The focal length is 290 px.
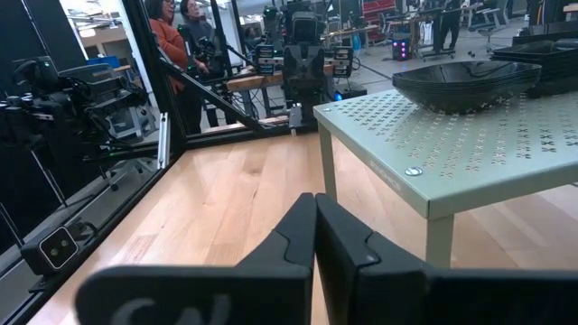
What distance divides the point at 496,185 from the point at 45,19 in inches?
142.16

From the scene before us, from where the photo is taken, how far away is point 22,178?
86.80 inches

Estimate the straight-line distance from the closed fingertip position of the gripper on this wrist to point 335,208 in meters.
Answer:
0.020

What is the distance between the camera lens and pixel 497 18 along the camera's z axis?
12.854 feet

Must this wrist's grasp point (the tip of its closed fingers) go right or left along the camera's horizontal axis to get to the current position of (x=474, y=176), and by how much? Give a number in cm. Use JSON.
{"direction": "right", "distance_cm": 9.3}

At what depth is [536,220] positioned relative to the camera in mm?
350

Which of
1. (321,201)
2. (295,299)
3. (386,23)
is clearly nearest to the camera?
(295,299)

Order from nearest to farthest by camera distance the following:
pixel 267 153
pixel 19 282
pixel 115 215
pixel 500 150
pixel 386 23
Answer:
1. pixel 500 150
2. pixel 19 282
3. pixel 115 215
4. pixel 267 153
5. pixel 386 23

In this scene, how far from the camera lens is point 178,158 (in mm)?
832

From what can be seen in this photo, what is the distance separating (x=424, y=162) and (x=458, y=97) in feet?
0.300

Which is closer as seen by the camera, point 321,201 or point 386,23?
point 321,201

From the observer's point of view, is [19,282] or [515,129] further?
[19,282]

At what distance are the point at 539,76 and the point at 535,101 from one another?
3.1 cm

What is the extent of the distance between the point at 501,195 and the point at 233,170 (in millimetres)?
573

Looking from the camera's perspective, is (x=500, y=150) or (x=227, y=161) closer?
(x=500, y=150)

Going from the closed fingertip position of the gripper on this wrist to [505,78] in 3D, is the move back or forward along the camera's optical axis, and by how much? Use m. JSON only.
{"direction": "forward", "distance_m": 0.116}

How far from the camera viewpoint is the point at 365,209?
41.9 cm

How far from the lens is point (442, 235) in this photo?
162 mm

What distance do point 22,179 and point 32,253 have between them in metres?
2.466

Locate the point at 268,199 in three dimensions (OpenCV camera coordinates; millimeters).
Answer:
(-36, 69, 527)

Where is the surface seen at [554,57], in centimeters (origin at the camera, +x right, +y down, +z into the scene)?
(23.0, -8.9, 25.1)

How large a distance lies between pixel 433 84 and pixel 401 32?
441.2cm

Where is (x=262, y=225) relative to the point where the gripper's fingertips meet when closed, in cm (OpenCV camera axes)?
(-5.1, 8.3, 35.0)

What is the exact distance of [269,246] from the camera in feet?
0.217

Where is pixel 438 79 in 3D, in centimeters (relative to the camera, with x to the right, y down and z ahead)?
(14.9, -8.0, 28.7)

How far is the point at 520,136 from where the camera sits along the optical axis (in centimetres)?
19.7

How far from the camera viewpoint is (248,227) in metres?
0.463
